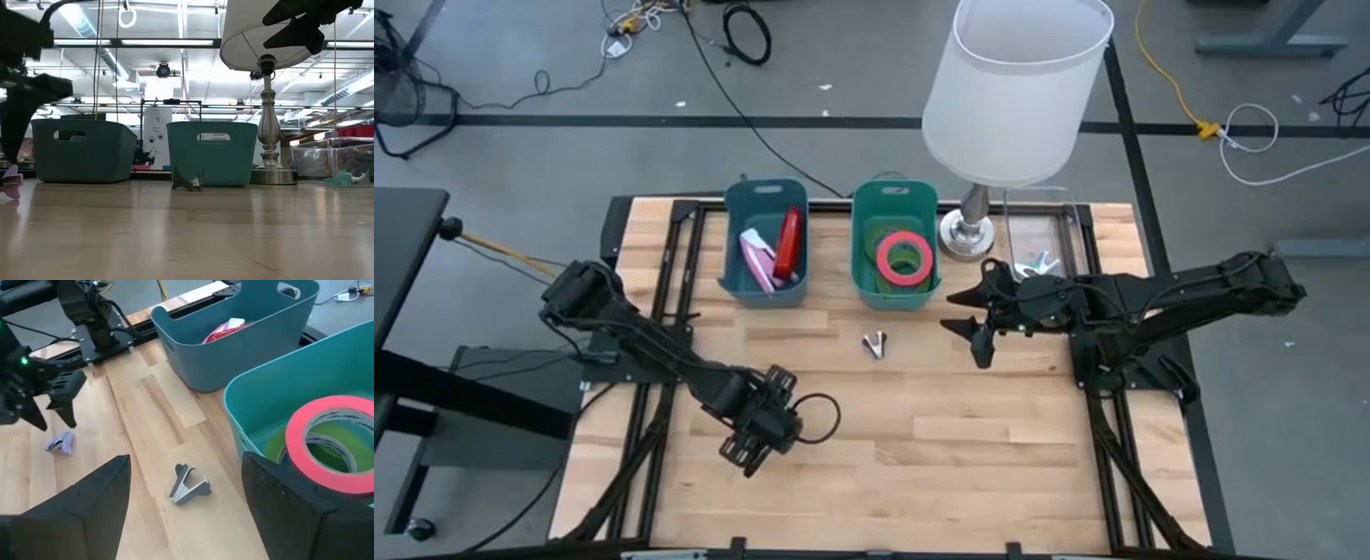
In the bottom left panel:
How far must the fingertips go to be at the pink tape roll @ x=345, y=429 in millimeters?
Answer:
Looks like 291mm.
